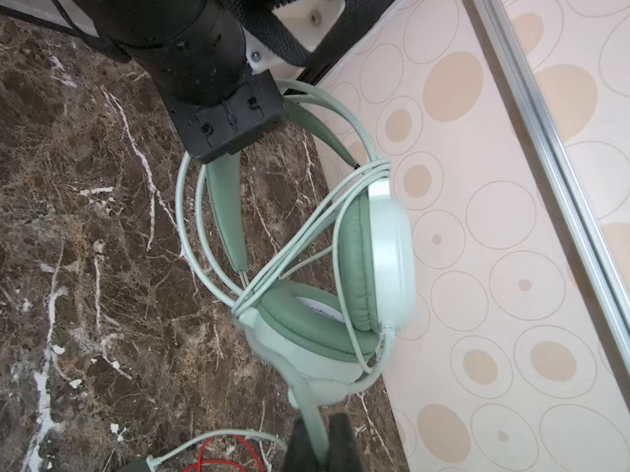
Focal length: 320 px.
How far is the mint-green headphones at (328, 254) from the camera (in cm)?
23.7
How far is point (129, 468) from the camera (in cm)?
35.2
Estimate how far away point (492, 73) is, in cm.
50.6
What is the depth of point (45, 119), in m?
0.397
